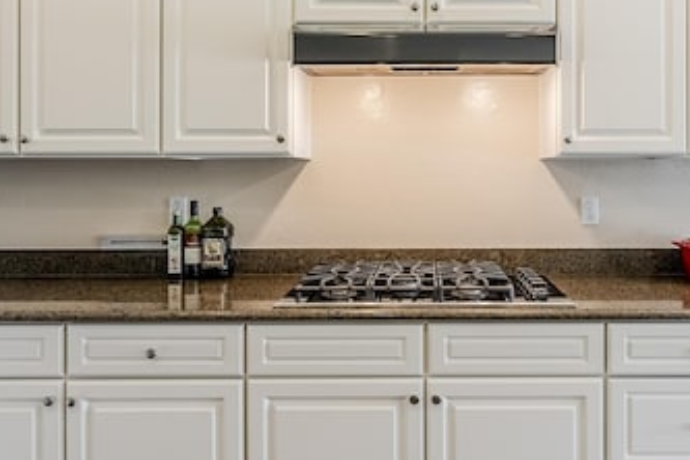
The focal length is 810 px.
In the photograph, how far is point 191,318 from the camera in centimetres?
236

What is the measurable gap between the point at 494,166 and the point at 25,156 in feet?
5.33

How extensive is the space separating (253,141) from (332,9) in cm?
51

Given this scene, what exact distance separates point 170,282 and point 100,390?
0.60 m

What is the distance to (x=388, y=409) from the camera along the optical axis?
7.67 feet

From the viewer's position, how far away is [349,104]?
9.90ft

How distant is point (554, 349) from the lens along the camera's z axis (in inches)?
90.1

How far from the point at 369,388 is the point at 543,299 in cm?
58

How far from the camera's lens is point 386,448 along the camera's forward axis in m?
2.34

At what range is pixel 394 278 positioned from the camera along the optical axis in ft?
8.48

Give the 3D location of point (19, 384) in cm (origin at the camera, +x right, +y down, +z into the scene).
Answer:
(-92, 44, 242)

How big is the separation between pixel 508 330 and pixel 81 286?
1456mm

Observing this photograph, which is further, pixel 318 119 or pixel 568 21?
pixel 318 119

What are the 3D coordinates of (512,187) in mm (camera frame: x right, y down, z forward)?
(633, -160, 2978)

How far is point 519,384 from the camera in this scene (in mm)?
2301

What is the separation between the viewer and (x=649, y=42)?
8.35ft

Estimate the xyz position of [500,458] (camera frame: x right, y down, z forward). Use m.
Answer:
(0.45, 0.66, 2.31)

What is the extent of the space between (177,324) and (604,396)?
1245 millimetres

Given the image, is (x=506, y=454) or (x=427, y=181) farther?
(x=427, y=181)

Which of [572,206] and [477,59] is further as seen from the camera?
[572,206]

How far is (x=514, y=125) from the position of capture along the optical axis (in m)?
2.96
